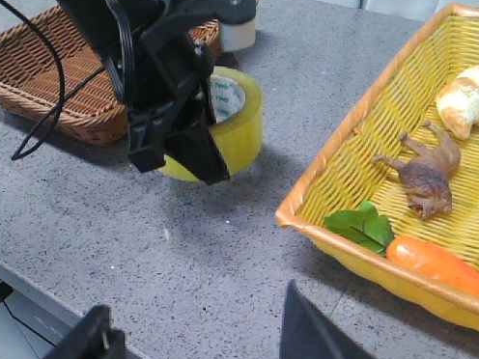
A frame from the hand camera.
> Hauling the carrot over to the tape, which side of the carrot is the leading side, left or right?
Left
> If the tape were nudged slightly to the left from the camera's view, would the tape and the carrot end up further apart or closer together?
Further apart
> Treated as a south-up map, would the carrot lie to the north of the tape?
Yes
